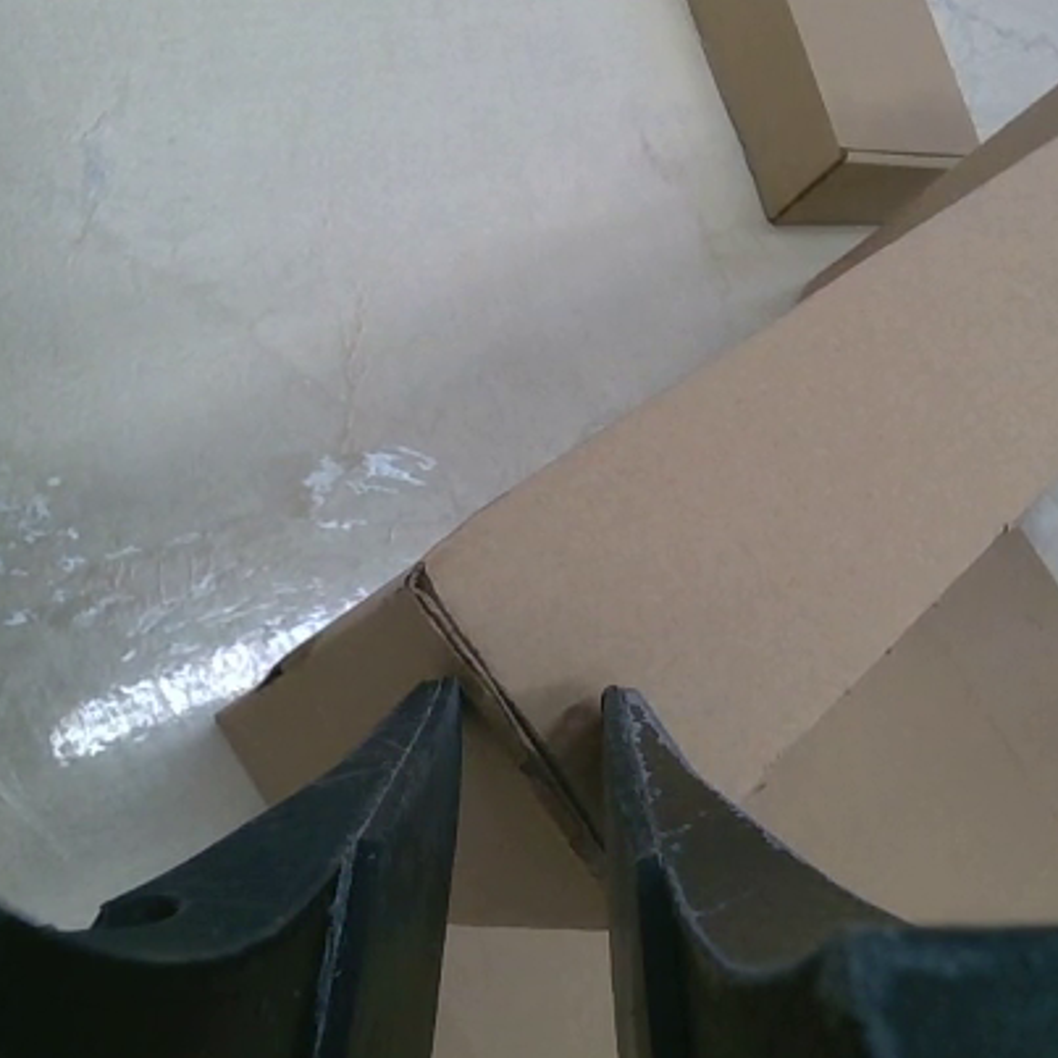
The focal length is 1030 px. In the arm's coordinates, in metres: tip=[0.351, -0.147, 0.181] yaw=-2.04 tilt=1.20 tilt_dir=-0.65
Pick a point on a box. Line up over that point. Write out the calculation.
Box: pixel (820, 40)
Going straight down, the gripper lands at: (527, 705)
Error right in the picture ≈ 0.182 m
Error up in the picture ≈ 0.307 m
Picture right, in the arm's axes = (cos(yaw), sin(yaw)) = (cos(-2.04), sin(-2.04)) = (-0.452, -0.892)
Picture up, in the arm's axes = (-sin(yaw), cos(yaw)) = (0.892, -0.452)
Move = error right × picture right + error up × picture up = 0.182 × (-0.452, -0.892) + 0.307 × (0.892, -0.452) = (0.192, -0.301) m
Goal = tip + move = (0.351, -0.147) + (0.192, -0.301) = (0.543, -0.448) m
Distance to move = √(0.192² + (-0.301)²) = 0.357 m
Lined up already (within 0.02 m)? 0.357 ≥ 0.02, so no
